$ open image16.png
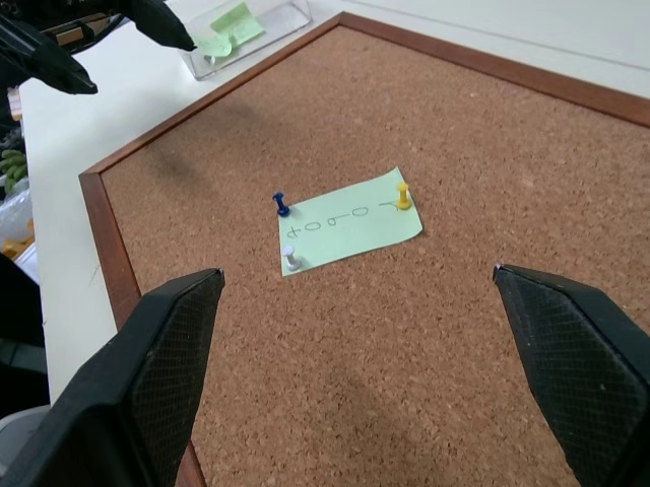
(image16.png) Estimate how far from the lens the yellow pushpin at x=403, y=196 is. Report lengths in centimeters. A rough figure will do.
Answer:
About 21 centimeters.
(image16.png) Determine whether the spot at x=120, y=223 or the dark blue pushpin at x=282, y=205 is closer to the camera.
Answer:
Going with the dark blue pushpin at x=282, y=205.
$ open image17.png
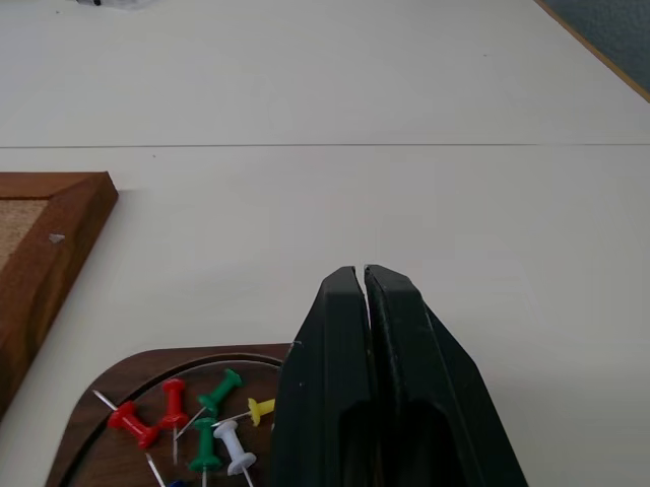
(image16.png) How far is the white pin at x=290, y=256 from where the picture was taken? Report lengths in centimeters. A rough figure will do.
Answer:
The camera is 20 centimeters from the white pin at x=290, y=256.
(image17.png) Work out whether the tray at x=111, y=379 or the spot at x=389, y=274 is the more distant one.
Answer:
The tray at x=111, y=379 lies farther out.
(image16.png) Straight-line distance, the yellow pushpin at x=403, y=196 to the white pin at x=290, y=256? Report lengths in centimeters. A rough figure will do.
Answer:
It comes to 7 centimeters.
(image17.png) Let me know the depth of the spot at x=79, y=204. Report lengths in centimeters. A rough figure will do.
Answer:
Somewhere near 19 centimeters.
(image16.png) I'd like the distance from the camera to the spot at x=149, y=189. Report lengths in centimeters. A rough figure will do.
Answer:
Maybe 30 centimeters.
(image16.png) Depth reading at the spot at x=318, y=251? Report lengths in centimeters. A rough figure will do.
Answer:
Approximately 21 centimeters.
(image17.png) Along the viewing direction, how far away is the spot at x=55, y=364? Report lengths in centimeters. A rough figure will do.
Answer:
Close to 15 centimeters.
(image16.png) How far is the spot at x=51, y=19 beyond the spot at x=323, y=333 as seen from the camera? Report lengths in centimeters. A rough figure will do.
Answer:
It's 9 centimeters farther away.
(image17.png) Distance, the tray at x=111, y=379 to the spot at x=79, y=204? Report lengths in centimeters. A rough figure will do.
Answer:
My estimate is 9 centimeters.
